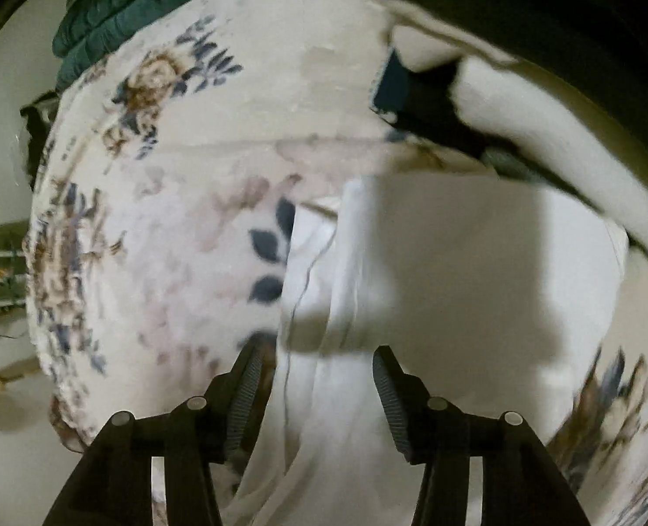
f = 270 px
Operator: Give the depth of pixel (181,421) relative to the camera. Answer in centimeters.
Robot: I'd estimate 6 cm.
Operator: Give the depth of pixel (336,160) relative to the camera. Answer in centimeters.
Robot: I'd estimate 16 cm.
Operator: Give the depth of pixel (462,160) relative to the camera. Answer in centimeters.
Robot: I'd estimate 14 cm.
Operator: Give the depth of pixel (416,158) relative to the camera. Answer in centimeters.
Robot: I'd estimate 14 cm.
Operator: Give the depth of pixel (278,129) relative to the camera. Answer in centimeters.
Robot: I'd estimate 17 cm.
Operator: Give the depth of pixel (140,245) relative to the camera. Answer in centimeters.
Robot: I'd estimate 20 cm.
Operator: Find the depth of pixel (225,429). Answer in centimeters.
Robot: Looks like 6 cm.
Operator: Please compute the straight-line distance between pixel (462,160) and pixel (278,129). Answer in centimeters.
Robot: That's roughly 12 cm.
